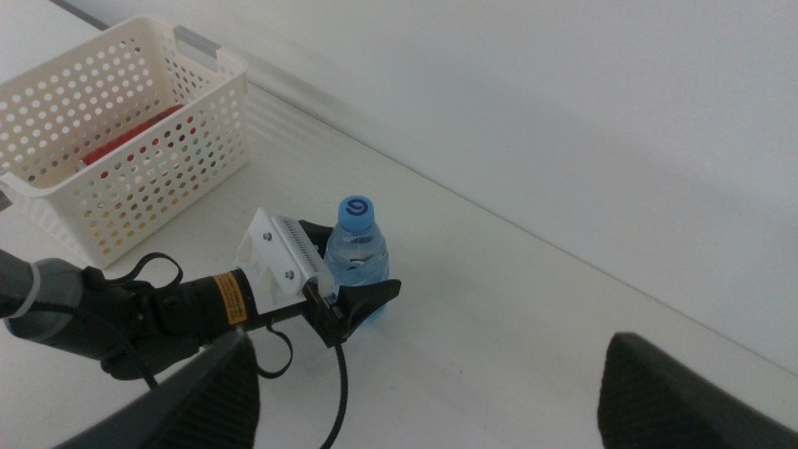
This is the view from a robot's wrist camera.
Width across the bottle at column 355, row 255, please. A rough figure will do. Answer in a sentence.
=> A gripper closing on the bottle at column 355, row 255 needs an opening of about 5 centimetres.
